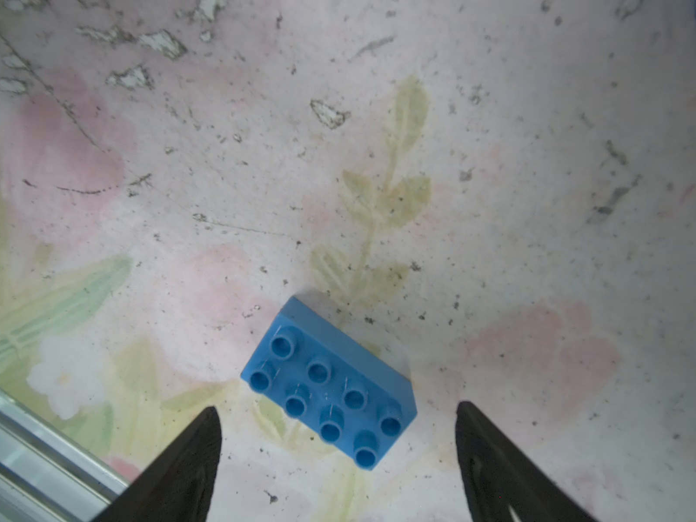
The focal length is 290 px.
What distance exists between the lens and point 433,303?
0.405 feet

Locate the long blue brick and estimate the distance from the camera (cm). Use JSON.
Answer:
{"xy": [330, 384], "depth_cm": 11.1}

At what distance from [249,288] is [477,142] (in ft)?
0.352

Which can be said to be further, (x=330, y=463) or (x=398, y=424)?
(x=330, y=463)

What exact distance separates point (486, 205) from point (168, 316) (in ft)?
0.476

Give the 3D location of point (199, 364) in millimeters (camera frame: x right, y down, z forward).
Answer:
(-71, 46, 137)

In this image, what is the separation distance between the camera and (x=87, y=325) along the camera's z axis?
0.138 meters

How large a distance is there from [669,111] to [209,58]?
16.7 centimetres

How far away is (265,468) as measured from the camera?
0.476 ft

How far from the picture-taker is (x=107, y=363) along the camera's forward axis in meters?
0.141

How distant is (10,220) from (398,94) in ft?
0.606

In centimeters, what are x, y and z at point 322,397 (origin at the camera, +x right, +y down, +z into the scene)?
(-1.0, 4.9, 11.3)

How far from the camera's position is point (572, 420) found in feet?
0.421

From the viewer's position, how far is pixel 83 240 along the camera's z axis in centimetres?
13.0

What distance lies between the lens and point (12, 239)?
13.3 cm

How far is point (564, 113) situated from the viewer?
4.22 inches

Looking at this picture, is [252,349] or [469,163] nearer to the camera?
[469,163]
